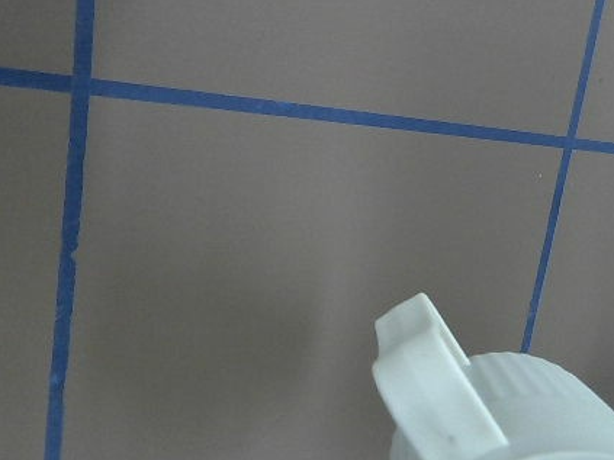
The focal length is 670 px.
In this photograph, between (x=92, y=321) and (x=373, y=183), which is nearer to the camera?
(x=92, y=321)

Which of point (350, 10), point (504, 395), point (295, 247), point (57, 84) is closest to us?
point (504, 395)

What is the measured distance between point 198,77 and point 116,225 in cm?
10.6

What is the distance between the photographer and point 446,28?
19.22 inches

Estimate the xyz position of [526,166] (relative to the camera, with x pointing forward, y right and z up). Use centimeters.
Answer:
(55.4, 18.5, 5.4)

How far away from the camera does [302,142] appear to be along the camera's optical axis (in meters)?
0.469

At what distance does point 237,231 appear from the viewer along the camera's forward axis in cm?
46.9

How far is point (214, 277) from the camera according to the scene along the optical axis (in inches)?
18.56

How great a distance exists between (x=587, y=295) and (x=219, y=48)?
0.418m

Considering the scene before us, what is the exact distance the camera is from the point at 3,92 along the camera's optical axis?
1.281ft

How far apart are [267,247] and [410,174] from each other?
4.84 inches

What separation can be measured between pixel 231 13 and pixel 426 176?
7.55 inches

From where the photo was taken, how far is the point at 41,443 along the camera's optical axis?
17.94 inches

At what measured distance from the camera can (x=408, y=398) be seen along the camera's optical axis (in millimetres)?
179

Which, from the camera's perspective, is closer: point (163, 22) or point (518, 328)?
point (163, 22)

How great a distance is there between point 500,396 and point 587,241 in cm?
45.5

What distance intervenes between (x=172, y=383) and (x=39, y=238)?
0.135 meters

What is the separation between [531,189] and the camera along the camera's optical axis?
564 mm

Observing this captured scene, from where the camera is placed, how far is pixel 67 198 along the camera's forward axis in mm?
419

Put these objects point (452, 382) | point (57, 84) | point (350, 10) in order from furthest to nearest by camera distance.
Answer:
point (350, 10)
point (57, 84)
point (452, 382)

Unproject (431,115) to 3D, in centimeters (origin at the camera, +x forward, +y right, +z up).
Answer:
(50.4, 9.5, 8.7)

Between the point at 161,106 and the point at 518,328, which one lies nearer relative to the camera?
the point at 161,106

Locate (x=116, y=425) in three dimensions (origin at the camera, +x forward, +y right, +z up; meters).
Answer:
(0.473, -0.128, -0.132)
